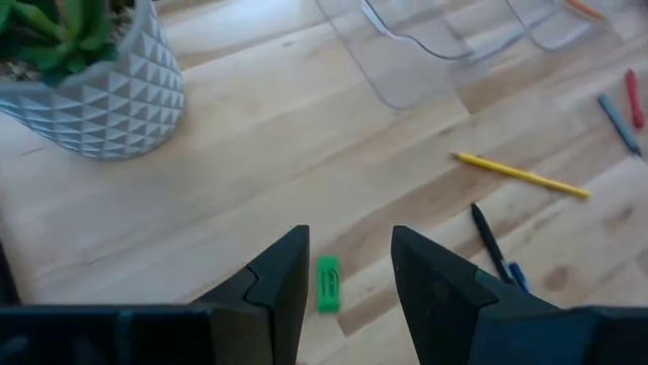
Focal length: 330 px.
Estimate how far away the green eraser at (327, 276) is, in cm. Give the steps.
True size ≈ 4.8 cm
Opposite edges: (327, 256), (329, 311)
Size in the image = sqrt((329 - 327)^2 + (311 - 256)^2) = 55 px
Depth = focal length * true size / size in the image = 330 * 4.8 / 55 = 28.8 cm
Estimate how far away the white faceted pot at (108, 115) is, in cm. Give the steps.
True size ≈ 11.3 cm
Opposite edges: (43, 136), (173, 57)
Size in the image = sqrt((173 - 43)^2 + (136 - 57)^2) = 152 px
Depth = focal length * true size / size in the image = 330 * 11.3 / 152 = 24.5 cm
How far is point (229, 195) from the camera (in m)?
0.311
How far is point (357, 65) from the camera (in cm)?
37.4
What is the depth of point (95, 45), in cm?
19.5
